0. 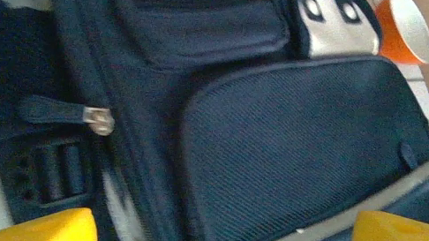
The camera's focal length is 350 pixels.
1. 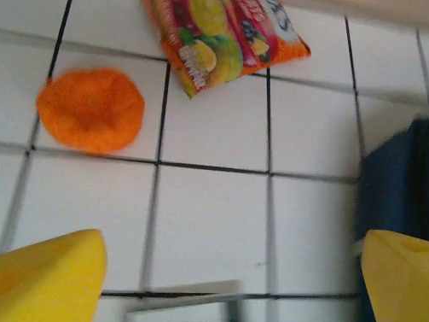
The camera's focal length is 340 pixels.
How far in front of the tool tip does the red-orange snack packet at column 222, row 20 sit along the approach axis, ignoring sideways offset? The red-orange snack packet at column 222, row 20 is 9.9 inches ahead.
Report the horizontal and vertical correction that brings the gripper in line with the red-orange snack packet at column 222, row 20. Move 0.3 inches to the left and 0.8 inches up.
